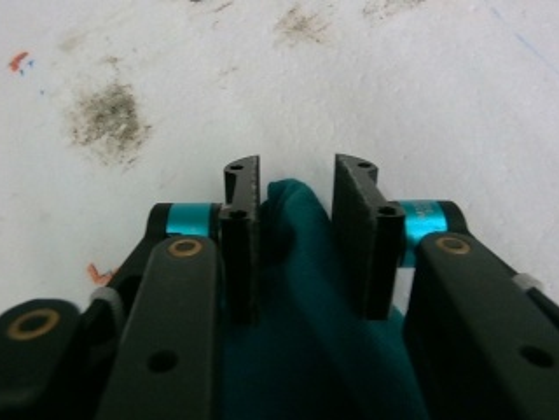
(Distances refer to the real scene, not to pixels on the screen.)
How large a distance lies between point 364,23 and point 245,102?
5.0cm

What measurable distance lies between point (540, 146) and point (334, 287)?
0.250ft

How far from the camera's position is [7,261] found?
119 mm

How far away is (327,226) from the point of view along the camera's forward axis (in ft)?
0.325

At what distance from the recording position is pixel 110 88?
13.6 cm

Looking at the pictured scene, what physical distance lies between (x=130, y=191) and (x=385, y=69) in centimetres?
9.3

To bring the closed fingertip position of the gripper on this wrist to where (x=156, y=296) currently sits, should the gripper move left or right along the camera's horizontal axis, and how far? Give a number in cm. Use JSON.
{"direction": "left", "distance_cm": 2.5}

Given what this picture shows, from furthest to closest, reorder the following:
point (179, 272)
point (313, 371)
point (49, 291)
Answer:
point (49, 291) > point (313, 371) > point (179, 272)

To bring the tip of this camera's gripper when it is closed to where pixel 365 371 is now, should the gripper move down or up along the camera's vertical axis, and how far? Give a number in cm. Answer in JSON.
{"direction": "down", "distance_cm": 3.0}

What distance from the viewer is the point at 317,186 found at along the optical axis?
112 mm

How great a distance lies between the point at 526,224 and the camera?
10.6 cm

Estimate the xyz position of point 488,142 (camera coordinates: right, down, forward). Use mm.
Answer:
(62, -20, 114)

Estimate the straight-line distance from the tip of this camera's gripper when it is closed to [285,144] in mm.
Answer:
29

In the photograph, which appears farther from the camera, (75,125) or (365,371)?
(75,125)

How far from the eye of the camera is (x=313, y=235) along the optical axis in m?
0.096

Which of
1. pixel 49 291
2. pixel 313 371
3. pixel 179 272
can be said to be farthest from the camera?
pixel 49 291

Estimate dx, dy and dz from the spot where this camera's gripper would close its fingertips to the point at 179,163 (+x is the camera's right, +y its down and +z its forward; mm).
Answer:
(-38, -22, 11)

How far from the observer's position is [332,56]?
0.130m

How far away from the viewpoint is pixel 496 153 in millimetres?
113

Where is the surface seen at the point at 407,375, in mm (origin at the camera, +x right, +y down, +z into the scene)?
(28, 36, 83)

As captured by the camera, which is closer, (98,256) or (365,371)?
(365,371)

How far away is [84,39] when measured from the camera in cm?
14.6

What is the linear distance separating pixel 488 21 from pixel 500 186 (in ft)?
0.194

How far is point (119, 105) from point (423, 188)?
0.347ft

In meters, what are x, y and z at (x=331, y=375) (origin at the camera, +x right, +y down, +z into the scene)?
(0.012, 0.038, 0.087)

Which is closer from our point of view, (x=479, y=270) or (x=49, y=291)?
(x=479, y=270)
